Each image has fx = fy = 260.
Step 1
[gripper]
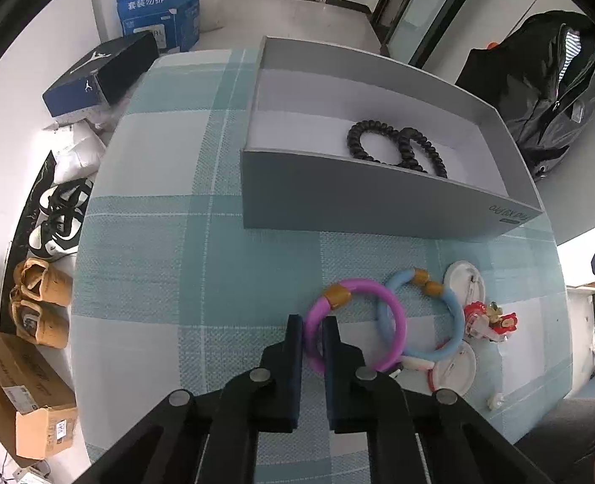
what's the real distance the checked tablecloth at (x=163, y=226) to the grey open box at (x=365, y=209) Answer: 10.7 cm
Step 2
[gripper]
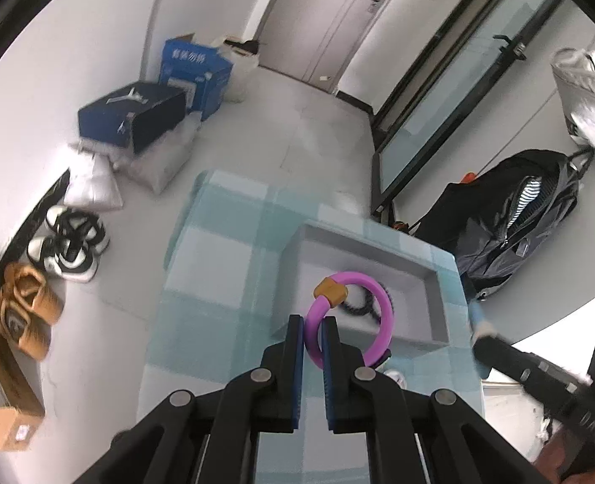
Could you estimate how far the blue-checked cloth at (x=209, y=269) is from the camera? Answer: 24.2 cm
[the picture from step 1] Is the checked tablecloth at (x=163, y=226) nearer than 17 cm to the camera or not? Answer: yes
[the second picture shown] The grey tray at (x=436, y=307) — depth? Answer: 26.4 cm
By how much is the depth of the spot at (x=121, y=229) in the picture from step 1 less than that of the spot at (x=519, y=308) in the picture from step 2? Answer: 27.2 cm
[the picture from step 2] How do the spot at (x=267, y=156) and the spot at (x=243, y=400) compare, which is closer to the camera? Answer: the spot at (x=243, y=400)
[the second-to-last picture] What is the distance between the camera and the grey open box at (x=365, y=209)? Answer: 12.0 cm
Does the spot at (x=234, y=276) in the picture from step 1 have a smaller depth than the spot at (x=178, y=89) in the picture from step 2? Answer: yes
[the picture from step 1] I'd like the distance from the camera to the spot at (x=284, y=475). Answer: 9.3 cm
